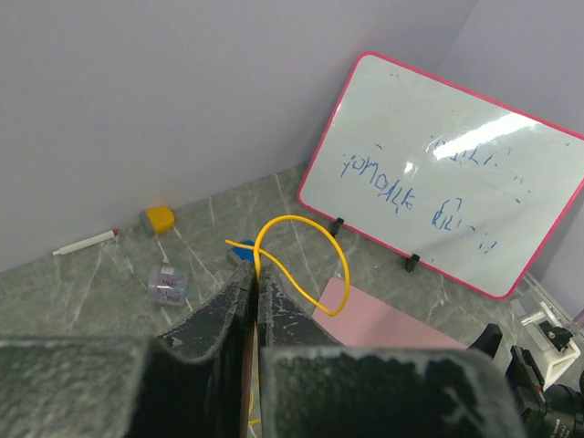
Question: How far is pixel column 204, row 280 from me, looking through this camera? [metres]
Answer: 0.662 m

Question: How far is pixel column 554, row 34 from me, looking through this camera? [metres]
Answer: 0.659 m

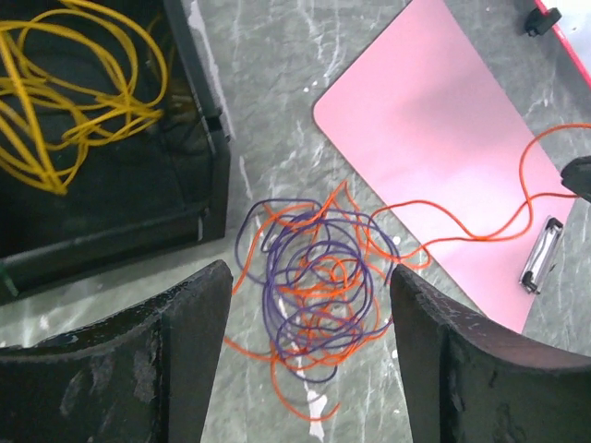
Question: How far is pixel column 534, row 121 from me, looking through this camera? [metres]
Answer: 0.449 m

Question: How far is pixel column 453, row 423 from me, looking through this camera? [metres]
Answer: 0.073 m

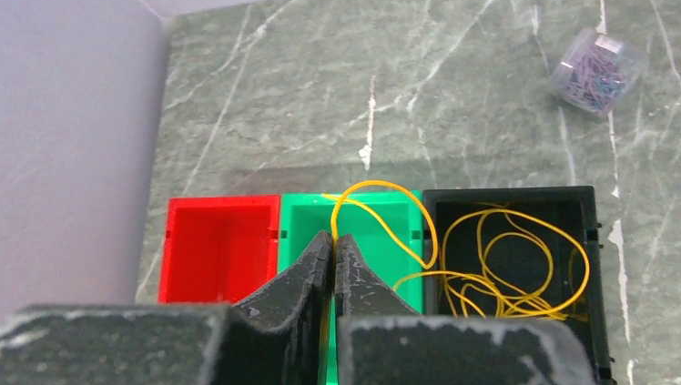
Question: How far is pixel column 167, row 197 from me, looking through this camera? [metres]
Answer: 0.482 m

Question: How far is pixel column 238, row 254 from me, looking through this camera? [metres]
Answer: 0.430 m

